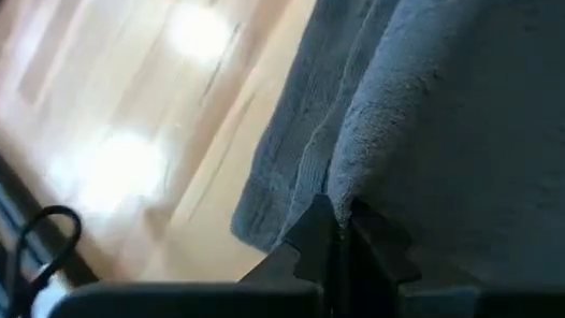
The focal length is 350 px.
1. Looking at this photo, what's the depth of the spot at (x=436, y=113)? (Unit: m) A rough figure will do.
0.12 metres
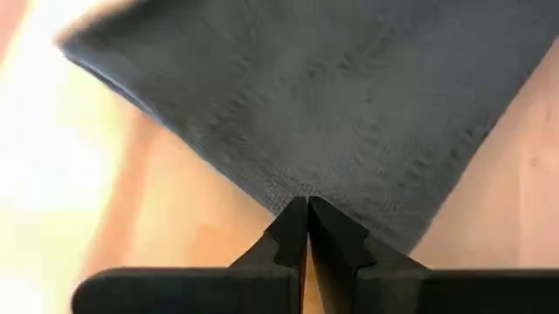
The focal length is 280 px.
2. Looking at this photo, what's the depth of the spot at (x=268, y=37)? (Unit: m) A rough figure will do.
0.15 metres
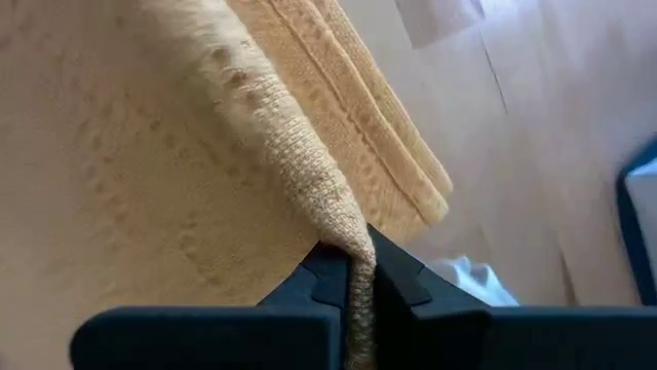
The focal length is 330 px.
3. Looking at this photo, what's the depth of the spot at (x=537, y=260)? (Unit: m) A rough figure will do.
0.20 metres
